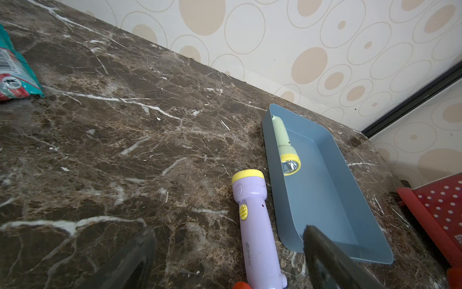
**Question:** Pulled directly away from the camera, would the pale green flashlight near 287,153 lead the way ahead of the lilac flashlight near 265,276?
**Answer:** yes

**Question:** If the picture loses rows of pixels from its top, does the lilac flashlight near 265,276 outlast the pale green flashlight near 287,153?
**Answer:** yes

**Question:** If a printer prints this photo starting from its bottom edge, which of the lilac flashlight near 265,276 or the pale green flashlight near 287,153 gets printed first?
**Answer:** the lilac flashlight

